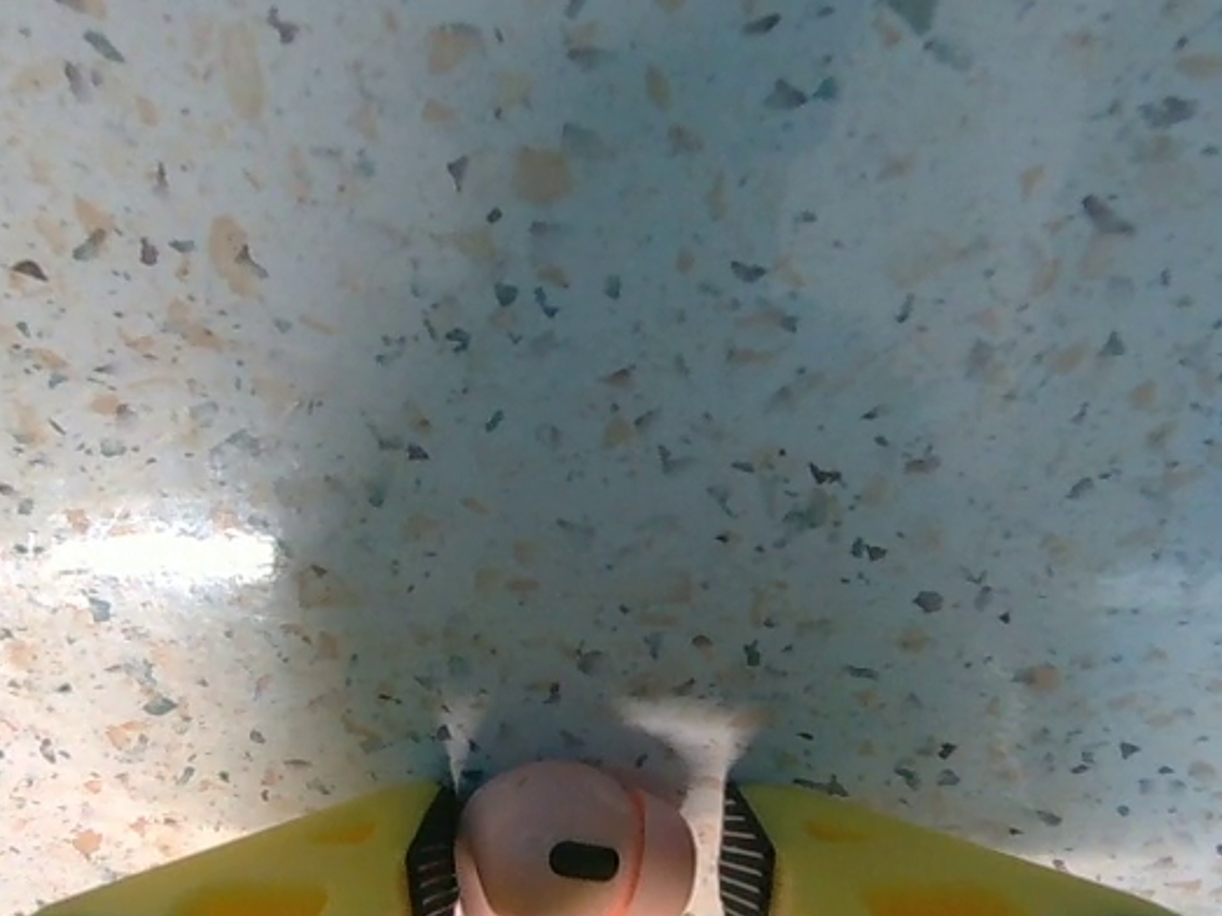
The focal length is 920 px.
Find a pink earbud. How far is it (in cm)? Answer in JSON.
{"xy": [575, 851], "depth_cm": 7.9}
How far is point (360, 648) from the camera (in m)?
0.084
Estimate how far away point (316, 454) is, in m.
0.076
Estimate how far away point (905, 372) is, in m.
0.070
